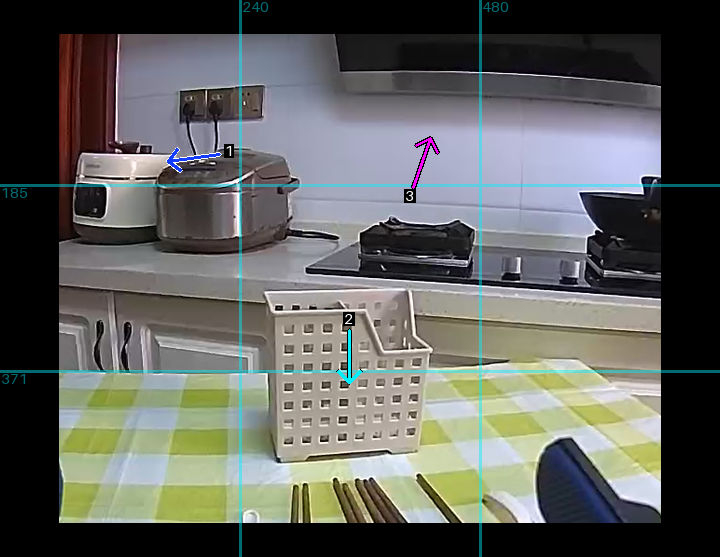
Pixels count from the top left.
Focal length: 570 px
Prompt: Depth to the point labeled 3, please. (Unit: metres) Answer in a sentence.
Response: The estimated depth of the point labeled 3 from the camera is 1.40 m.

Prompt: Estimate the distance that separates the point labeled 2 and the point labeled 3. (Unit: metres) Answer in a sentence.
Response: The point labeled 2 and the point labeled 3 sit about 1.01 m from each other.

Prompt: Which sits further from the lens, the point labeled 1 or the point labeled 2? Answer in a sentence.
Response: Measured from the camera, the farther of the point labeled 2 and the point labeled 1 is the point labeled 1.

